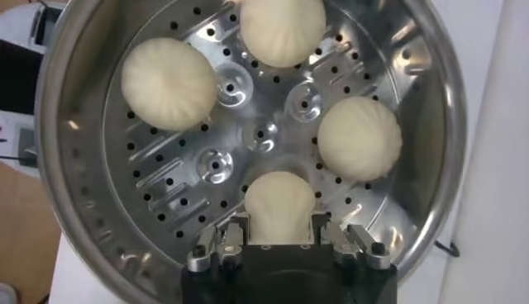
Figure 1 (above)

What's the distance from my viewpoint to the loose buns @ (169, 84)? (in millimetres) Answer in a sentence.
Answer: The loose buns @ (169, 84) are at a depth of 206mm.
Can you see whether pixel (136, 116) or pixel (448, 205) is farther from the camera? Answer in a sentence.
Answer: Comparing pixel (136, 116) with pixel (448, 205), the object at greater depth is pixel (136, 116).
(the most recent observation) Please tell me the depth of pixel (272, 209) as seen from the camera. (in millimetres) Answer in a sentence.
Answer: Relative to the camera, pixel (272, 209) sits at a depth of 226mm.
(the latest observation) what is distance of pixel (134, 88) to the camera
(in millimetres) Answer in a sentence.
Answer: From the lens, pixel (134, 88) is about 207mm away.
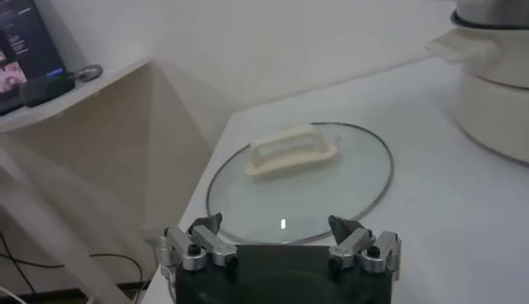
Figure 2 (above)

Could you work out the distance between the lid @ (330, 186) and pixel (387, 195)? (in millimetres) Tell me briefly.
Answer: Straight-line distance, the lid @ (330, 186) to pixel (387, 195): 71mm.
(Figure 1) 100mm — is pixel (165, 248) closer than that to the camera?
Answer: No.
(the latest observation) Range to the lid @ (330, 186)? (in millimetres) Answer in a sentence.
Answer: The lid @ (330, 186) sits 360mm from the camera.
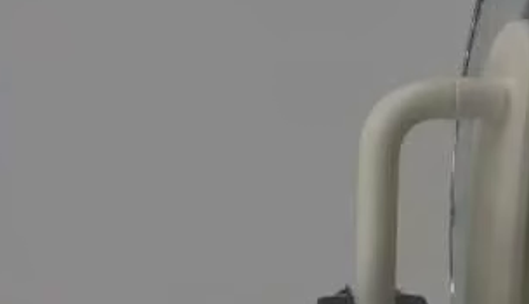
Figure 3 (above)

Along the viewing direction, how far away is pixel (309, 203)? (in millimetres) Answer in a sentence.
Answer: Pixel (309, 203) is at a depth of 529mm.
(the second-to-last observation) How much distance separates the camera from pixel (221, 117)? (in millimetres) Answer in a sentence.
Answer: The distance from the camera to pixel (221, 117) is 761mm.
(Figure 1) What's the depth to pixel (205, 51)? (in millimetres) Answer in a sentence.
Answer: The camera is separated from pixel (205, 51) by 250mm.
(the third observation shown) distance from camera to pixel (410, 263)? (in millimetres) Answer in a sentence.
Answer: The camera sees pixel (410, 263) at a depth of 524mm.
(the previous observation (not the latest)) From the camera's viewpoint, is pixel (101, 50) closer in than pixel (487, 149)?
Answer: No.
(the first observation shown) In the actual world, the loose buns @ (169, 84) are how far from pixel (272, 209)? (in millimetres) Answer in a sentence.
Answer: The estimated distance from pixel (272, 209) to the loose buns @ (169, 84) is 127mm.
